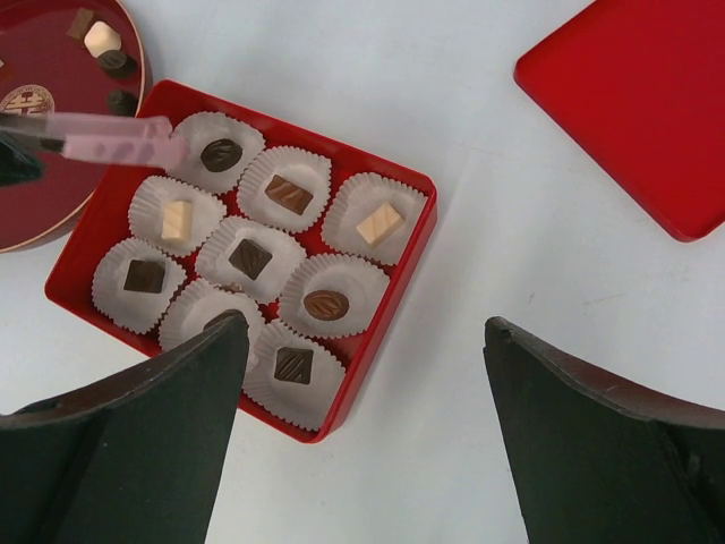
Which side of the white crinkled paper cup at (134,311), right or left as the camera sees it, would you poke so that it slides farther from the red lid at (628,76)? right
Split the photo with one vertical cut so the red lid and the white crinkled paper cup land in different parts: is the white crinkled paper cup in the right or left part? left
